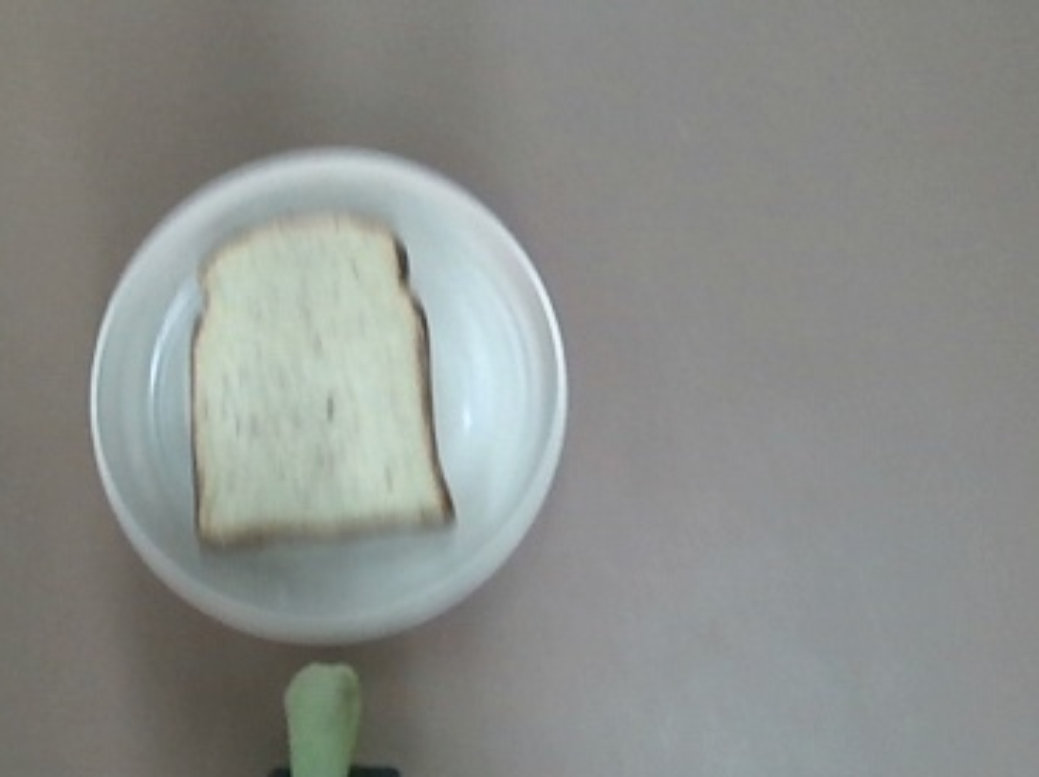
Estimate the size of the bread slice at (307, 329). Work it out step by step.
Real size: about 13.4 cm
Opposite edges: (298, 217), (326, 535)
Size in pixels = sqrt((326 - 298)^2 + (535 - 217)^2) = 319 px
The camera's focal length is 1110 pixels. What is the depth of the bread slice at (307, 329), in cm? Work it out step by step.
Distance = focal length * real size / size in pixels = 1110 * 13.4 / 319 = 46.6 cm
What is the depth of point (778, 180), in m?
0.462
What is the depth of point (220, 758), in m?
0.469
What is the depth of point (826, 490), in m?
0.448
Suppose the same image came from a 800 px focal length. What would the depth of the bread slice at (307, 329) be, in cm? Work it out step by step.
Distance = focal length * real size / size in pixels = 800 * 13.4 / 319 = 33.6 cm
